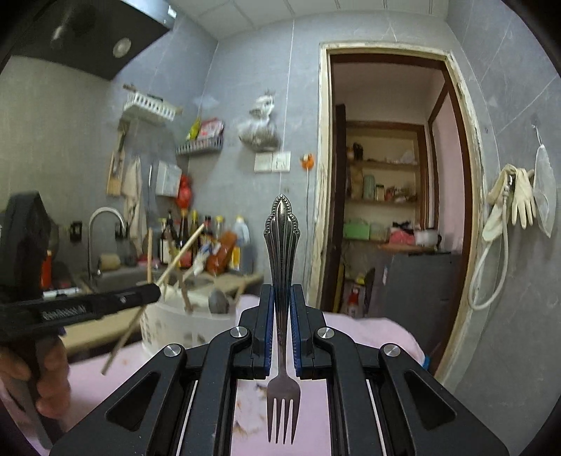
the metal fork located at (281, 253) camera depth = 11.6 cm
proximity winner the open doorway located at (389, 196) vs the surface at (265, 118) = The surface at (265, 118)
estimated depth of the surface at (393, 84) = 143.3 cm
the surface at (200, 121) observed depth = 102.2 cm
